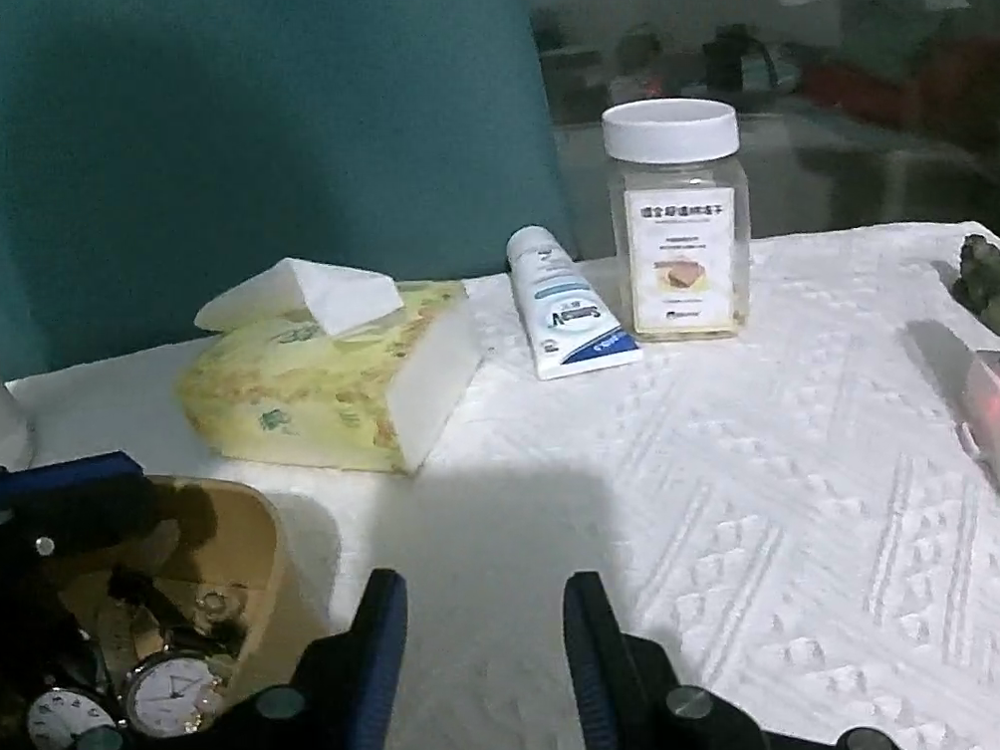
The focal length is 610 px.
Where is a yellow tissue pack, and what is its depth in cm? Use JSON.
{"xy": [285, 391], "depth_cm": 24.1}
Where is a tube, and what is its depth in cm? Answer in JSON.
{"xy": [573, 333], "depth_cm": 30.0}
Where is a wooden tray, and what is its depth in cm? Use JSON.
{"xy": [230, 531], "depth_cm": 19.7}
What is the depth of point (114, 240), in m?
0.34
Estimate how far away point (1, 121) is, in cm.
26.8
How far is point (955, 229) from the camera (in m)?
0.34
